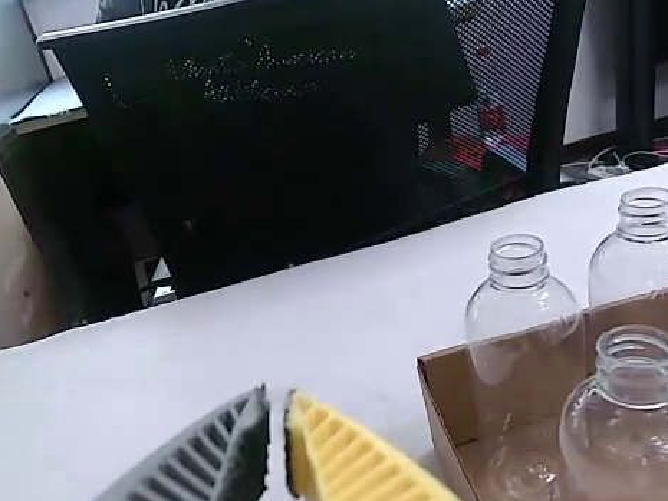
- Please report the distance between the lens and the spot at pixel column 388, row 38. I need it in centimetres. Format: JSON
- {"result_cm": 63.5}
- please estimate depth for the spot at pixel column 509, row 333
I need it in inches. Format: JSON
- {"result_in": 9.3}
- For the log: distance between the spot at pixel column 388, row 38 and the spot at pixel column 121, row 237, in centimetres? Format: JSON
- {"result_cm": 172.2}
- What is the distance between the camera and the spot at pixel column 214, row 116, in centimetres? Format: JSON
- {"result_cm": 65.2}
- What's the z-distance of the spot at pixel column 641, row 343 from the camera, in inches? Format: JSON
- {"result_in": 6.8}
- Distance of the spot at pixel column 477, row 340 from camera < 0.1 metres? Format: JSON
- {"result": false}
